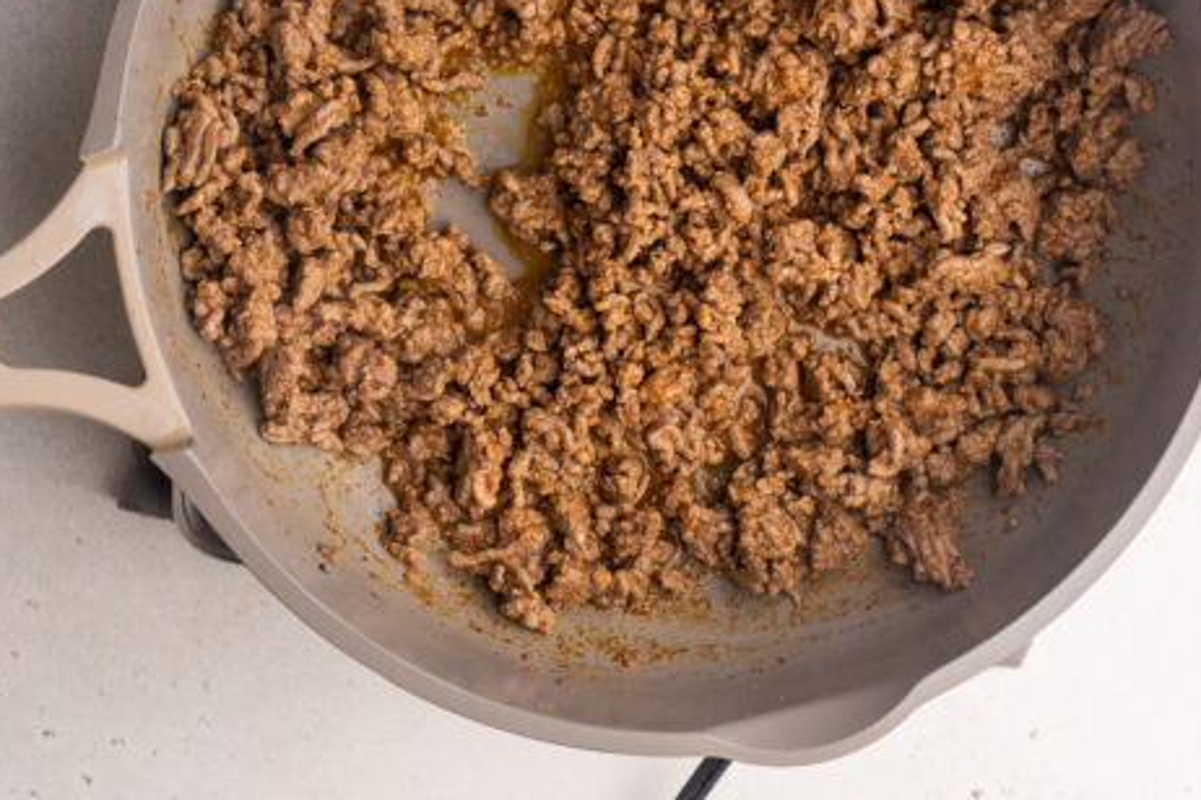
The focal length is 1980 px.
<question>Tell me the distance between the skillet interior @ (864, 603) and the ground beef @ (679, 175). Answer in m.</question>
<answer>0.114</answer>
